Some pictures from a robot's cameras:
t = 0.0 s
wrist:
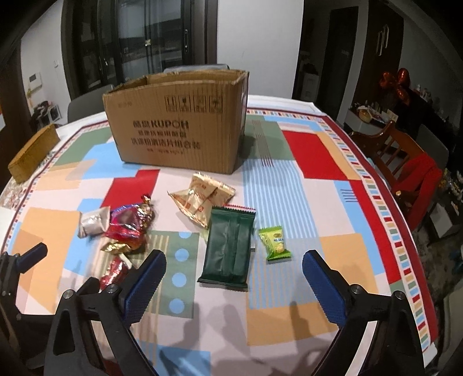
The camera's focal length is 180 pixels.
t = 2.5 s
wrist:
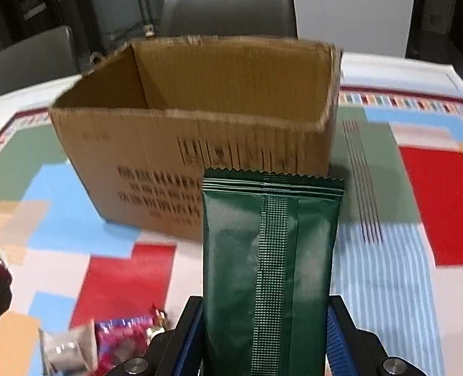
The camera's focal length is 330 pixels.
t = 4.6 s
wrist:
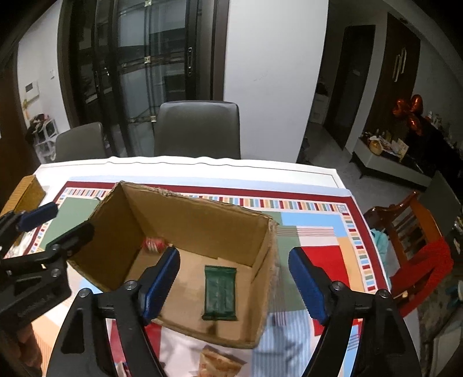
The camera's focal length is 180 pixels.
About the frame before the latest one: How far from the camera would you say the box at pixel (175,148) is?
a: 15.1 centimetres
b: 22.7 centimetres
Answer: b
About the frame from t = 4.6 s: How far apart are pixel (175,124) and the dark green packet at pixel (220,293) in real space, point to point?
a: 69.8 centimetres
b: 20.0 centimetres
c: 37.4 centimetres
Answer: a
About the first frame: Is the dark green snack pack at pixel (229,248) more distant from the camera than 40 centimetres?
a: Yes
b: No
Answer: b
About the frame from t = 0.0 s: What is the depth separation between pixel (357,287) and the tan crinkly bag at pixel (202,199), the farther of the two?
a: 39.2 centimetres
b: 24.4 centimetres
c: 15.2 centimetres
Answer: c
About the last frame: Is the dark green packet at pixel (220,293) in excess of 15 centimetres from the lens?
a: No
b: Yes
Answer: b
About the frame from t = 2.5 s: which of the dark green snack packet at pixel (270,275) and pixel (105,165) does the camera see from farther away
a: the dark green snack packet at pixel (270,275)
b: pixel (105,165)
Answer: b
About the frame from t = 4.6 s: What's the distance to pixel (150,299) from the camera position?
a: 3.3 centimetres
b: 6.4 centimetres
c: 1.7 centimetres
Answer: b
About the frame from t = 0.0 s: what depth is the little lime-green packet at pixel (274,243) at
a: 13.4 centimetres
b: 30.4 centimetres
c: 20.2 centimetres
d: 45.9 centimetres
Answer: c
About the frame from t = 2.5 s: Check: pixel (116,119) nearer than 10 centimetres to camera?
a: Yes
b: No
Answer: b
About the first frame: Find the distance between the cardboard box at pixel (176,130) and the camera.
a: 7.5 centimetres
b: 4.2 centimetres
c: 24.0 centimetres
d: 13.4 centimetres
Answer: c
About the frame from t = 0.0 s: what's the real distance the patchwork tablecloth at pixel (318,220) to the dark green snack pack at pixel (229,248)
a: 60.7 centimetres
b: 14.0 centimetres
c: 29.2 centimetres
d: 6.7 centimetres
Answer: b
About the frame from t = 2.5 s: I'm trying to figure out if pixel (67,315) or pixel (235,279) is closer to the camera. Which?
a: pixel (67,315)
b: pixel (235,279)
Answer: b
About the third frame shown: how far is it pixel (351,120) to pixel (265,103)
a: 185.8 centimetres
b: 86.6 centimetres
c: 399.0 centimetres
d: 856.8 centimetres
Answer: a
